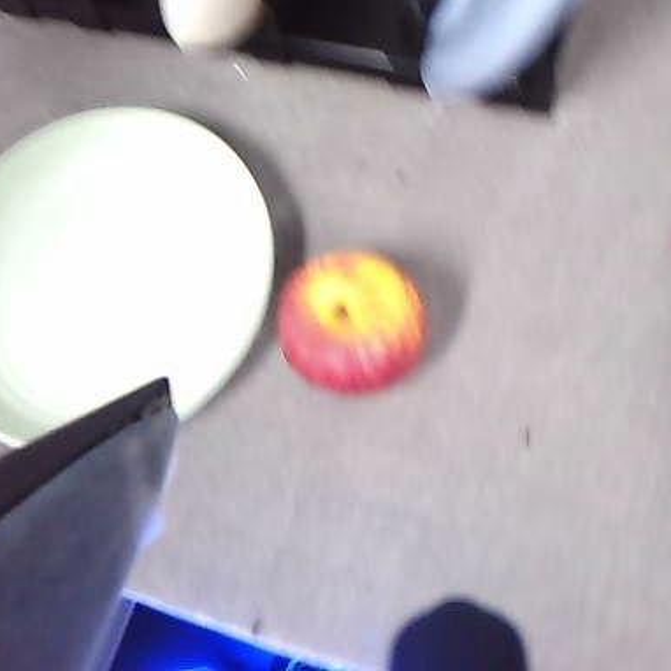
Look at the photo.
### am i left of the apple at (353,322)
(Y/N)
N.

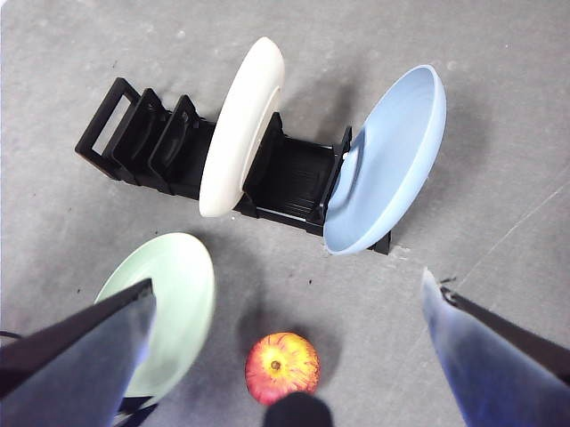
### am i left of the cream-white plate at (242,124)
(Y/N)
N.

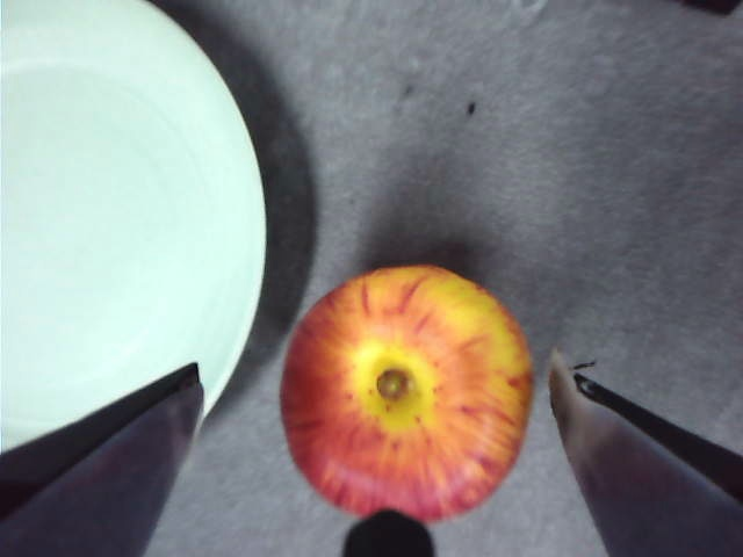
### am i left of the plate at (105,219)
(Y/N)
N.

